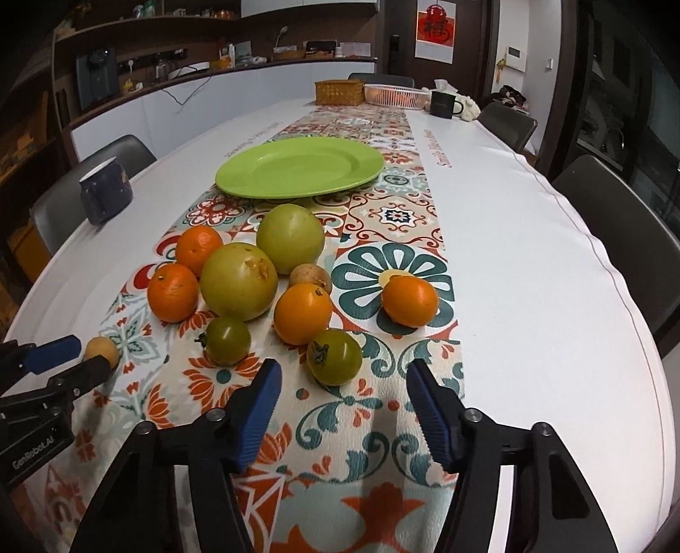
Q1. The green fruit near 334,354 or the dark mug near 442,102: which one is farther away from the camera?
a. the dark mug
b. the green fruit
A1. a.

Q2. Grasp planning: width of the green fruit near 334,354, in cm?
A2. 2.8 centimetres

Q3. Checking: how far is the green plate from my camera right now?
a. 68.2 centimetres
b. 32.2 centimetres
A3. b.

